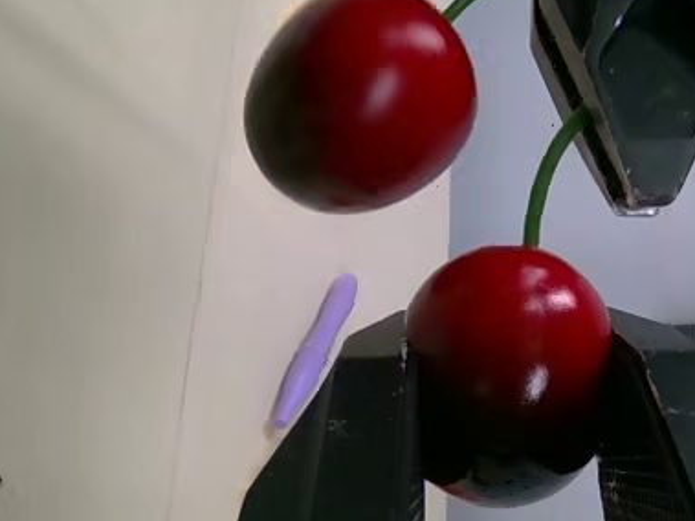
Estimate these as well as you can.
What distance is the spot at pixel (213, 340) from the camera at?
35.2 centimeters
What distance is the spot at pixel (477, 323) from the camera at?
7.9 centimeters
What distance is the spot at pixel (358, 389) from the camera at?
7.6 centimeters
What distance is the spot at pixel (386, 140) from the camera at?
9.0 centimeters
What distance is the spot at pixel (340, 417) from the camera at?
7.2 centimeters
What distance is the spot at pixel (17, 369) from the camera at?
25.2 centimeters
